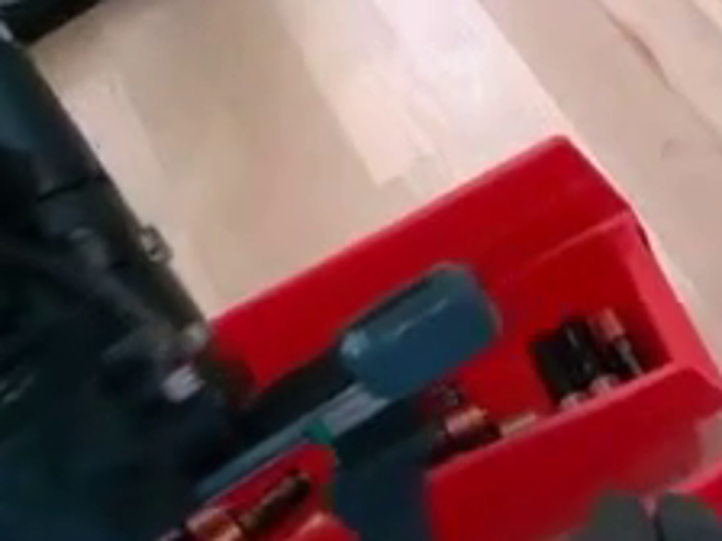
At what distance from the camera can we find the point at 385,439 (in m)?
0.249

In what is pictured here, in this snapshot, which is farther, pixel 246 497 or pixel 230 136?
pixel 230 136

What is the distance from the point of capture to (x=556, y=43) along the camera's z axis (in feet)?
1.726

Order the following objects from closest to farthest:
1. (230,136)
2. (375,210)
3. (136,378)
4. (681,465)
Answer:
(136,378) < (681,465) < (375,210) < (230,136)

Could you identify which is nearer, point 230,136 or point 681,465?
point 681,465

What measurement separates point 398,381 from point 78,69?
1.571 ft

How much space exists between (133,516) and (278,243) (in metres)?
0.312

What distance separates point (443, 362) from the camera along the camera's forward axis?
0.786ft

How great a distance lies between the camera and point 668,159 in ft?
1.519

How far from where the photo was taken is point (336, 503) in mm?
251

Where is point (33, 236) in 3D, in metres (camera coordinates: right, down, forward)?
(-0.068, -0.007, 0.241)

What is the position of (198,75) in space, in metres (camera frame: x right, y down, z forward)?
(-0.086, -0.107, 0.621)

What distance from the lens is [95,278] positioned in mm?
232

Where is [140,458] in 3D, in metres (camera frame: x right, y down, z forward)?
(-0.044, 0.039, 0.226)

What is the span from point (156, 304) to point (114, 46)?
44.0cm

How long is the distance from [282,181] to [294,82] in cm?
6.6

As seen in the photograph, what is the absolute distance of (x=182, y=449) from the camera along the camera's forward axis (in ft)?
0.762

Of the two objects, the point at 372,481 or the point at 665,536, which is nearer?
the point at 665,536

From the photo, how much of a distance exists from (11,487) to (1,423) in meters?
0.013

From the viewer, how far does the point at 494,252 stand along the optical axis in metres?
0.392

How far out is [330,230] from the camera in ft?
1.717

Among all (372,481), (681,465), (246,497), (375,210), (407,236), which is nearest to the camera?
(372,481)

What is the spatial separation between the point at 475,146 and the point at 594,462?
0.725ft
